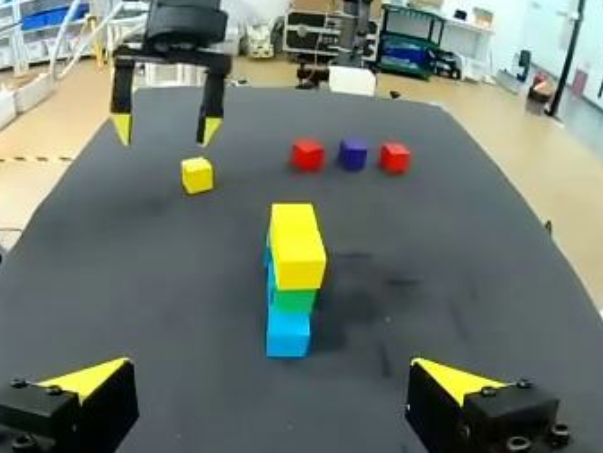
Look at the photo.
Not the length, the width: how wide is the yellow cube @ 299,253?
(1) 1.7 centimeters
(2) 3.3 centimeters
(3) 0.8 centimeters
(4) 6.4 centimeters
2

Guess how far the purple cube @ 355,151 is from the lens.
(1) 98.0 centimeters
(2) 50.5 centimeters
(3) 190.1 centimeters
2

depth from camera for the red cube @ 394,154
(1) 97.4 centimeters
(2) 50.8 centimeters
2

